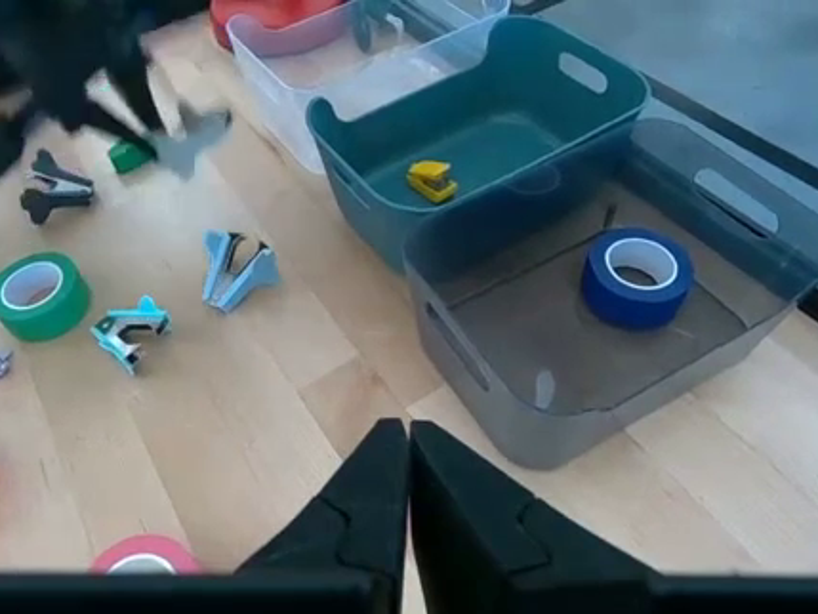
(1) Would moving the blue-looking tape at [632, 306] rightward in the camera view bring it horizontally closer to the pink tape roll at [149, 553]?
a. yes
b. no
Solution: b
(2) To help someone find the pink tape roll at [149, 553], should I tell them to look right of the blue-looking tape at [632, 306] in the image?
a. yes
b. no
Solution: b
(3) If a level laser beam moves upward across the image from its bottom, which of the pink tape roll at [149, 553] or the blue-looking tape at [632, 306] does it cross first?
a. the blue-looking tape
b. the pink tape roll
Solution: b
